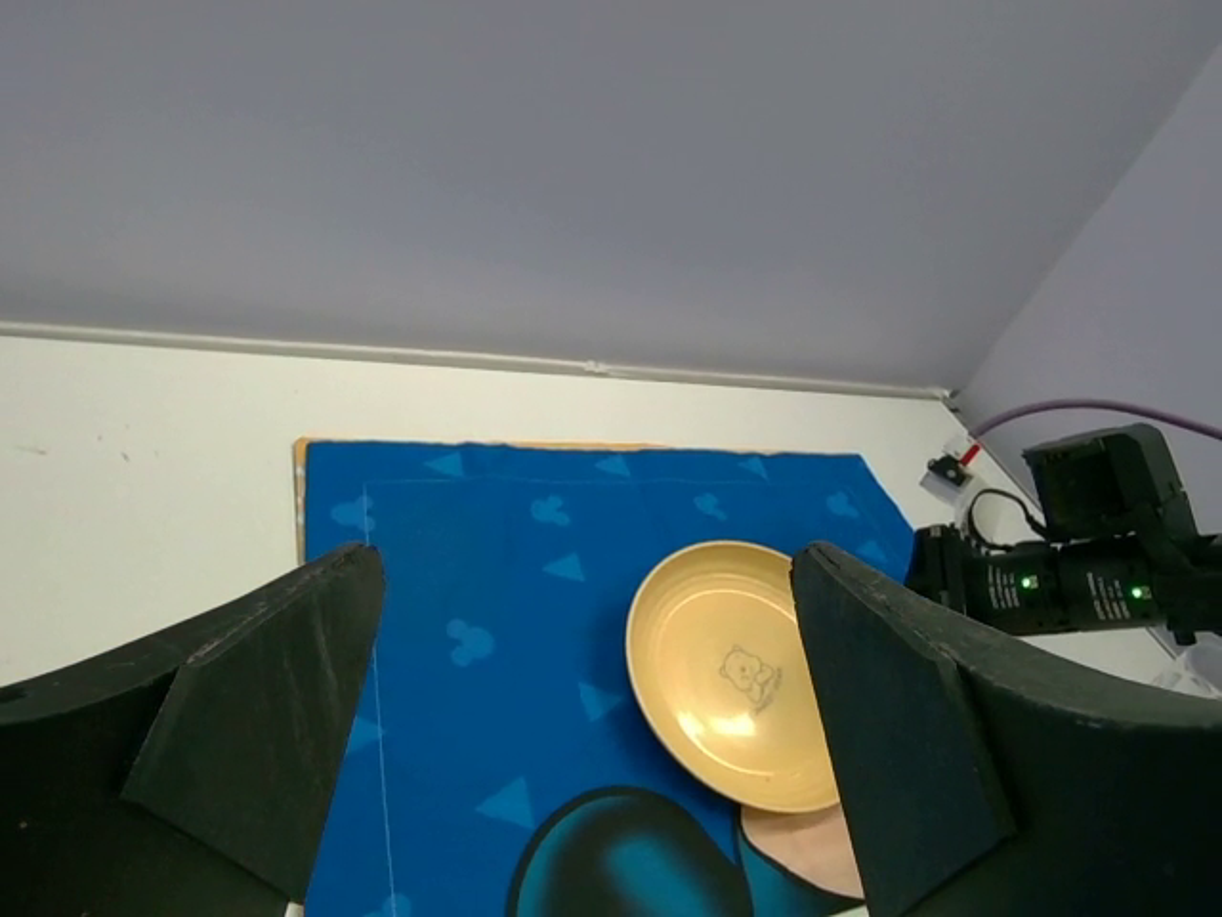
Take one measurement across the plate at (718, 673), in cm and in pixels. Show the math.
Real span ≈ 19.3 cm
Opposite edges: (694, 546), (748, 805)
Span in the image = √((748 − 694)² + (805 − 546)²) = 265 px
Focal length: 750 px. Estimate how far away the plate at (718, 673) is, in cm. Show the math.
Distance from the camera = focal length × real span / span in the image = 750 × 19.3 / 265 = 54.6 cm
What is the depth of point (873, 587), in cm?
11.3
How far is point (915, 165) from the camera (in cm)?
75.8
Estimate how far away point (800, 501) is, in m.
0.732
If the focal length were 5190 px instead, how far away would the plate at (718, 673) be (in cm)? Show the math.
Distance from the camera = focal length × real span / span in the image = 5190 × 19.3 / 265 = 378.0 cm
